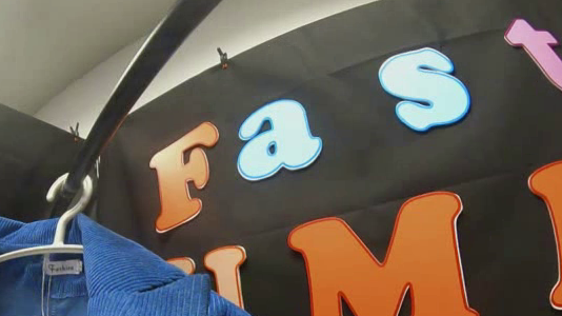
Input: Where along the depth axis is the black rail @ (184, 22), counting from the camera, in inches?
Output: approx. 6.6 inches
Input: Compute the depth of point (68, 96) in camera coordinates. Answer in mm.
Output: approx. 2319 millimeters
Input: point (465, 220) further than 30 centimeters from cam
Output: yep
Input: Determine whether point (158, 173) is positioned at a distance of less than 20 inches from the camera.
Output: nope
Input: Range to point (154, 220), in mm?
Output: approx. 957 millimeters
